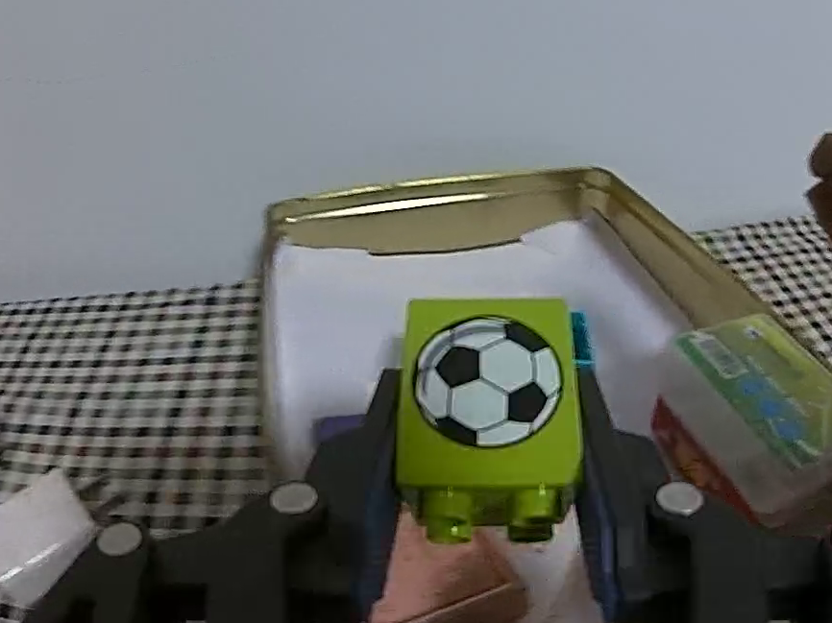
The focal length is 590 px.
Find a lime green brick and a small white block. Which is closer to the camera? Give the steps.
Lime green brick: at (487, 395), depth ~ 10.2 cm
Small white block: at (34, 530), depth ~ 13.8 cm
Comparison: 10.2 < 13.8
Closer to the camera: lime green brick
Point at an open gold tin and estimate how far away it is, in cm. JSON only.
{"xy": [437, 199], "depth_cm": 32.7}
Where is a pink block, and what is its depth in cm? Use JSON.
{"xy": [442, 583], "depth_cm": 12.4}
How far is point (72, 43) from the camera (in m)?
0.242
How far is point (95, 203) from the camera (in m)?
0.284
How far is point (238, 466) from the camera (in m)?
0.205
